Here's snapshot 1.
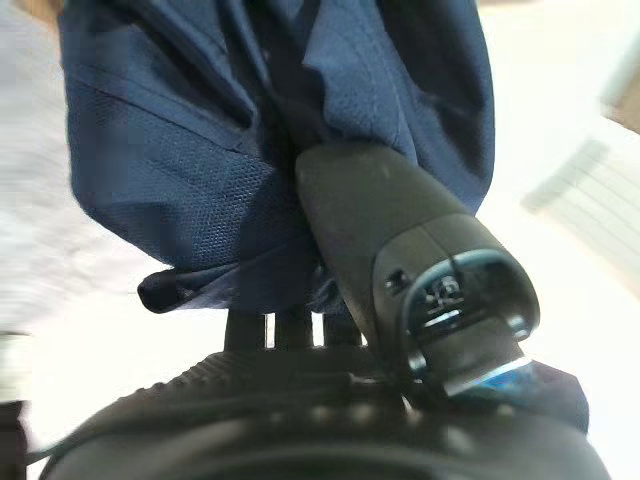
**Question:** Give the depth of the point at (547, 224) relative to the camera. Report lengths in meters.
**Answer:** 2.48

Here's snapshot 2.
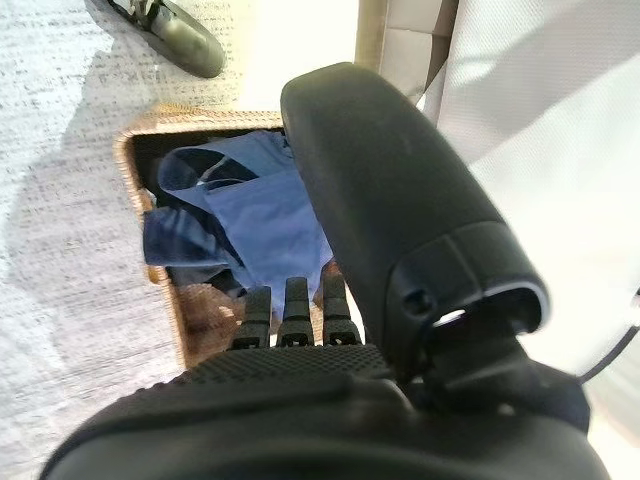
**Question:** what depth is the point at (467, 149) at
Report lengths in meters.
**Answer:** 0.38

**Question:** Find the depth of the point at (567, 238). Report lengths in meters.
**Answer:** 0.40

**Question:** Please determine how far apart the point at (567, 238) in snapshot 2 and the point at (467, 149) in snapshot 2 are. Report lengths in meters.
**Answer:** 0.18

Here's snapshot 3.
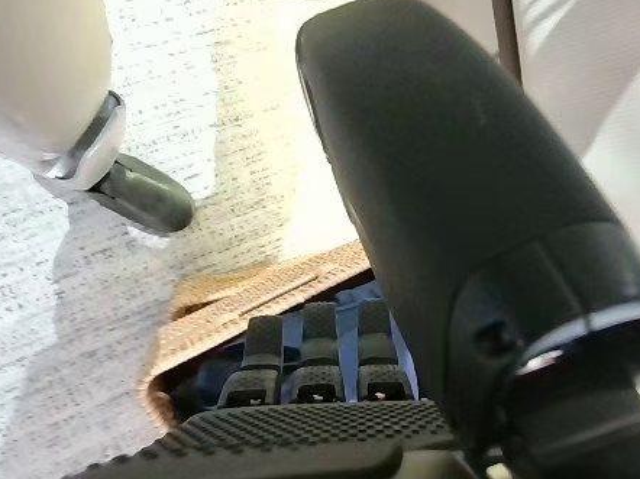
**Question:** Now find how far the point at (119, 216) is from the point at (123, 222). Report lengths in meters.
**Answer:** 0.01

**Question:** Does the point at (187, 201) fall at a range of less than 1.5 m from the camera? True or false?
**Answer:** true

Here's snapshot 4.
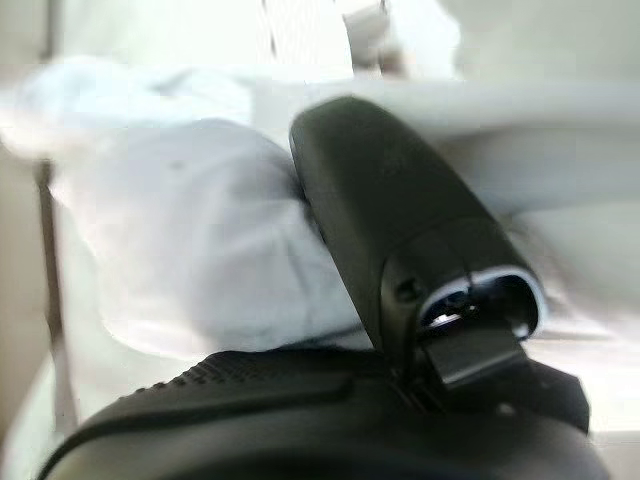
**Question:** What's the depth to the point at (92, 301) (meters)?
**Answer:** 0.46

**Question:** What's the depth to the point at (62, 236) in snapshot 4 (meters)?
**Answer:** 0.48

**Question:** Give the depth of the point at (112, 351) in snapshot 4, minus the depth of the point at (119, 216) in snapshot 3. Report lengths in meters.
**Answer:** -0.21

